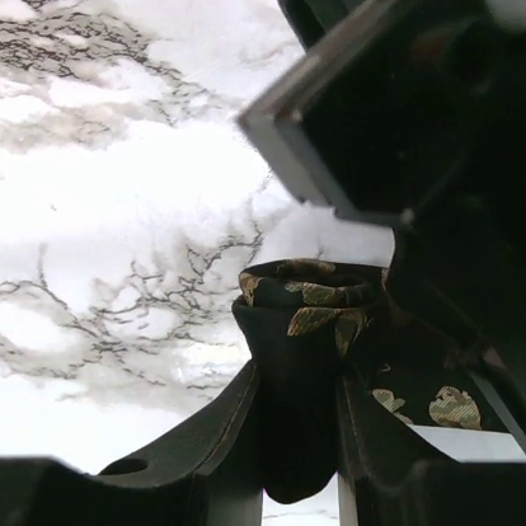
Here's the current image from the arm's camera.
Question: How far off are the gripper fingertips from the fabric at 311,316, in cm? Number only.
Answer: 3.4

